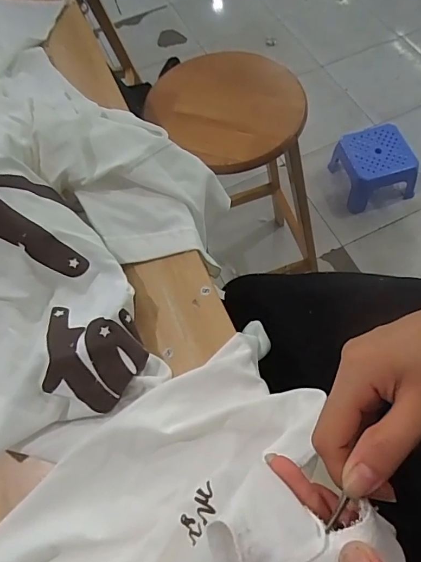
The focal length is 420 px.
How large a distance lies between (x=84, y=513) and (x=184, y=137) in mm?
541

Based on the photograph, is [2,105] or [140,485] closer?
[140,485]

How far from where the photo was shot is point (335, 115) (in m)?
1.681

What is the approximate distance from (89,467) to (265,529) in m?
0.245

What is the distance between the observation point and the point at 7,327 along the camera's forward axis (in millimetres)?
429

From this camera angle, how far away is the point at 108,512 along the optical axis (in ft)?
1.217

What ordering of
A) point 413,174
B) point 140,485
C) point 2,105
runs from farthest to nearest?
1. point 413,174
2. point 2,105
3. point 140,485

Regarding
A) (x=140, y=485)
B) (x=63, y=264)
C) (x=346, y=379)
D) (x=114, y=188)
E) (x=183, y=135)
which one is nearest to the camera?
(x=346, y=379)

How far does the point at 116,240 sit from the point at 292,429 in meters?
0.268

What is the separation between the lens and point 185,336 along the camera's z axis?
0.436 metres

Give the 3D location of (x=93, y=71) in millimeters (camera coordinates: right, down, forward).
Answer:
(-169, -307, 612)

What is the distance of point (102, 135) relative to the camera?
48.4 centimetres

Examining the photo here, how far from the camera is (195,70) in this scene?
75.2 cm

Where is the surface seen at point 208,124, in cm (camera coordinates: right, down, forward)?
(-0.2, -26.8, 69.6)

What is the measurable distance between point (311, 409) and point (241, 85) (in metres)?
0.571

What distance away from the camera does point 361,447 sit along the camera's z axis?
0.630 feet

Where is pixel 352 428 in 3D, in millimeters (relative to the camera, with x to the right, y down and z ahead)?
(71, 73, 208)

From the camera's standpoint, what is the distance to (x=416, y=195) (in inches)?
52.38

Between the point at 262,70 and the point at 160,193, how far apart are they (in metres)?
0.388

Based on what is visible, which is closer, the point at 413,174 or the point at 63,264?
the point at 63,264

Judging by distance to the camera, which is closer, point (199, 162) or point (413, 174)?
point (199, 162)

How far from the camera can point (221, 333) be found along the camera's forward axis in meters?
0.433

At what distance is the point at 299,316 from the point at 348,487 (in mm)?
342
